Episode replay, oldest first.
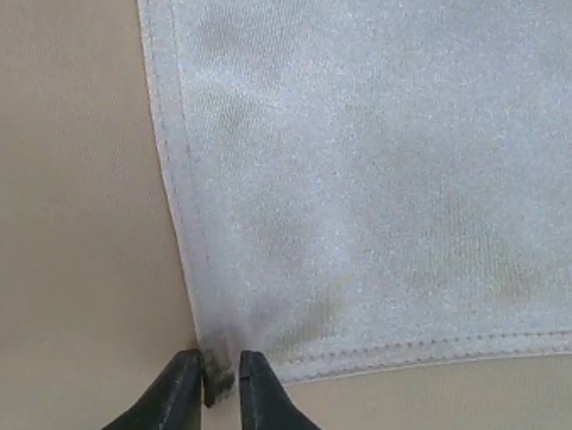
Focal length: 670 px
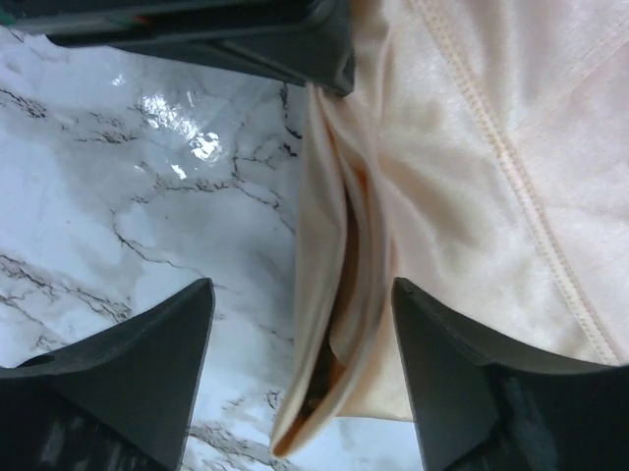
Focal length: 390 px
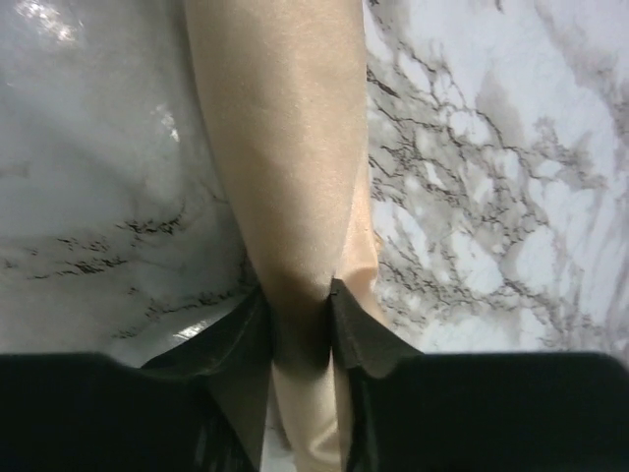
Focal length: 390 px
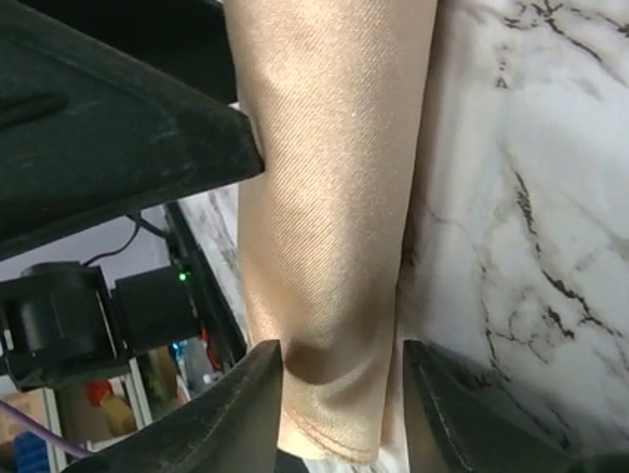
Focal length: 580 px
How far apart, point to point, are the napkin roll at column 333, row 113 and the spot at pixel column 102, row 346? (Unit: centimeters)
37.2 cm

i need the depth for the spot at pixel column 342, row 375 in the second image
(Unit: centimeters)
15.2 cm

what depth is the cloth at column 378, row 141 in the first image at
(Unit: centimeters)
15.2 cm

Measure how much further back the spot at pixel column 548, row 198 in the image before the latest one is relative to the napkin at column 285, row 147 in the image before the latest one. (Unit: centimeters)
15.5 cm

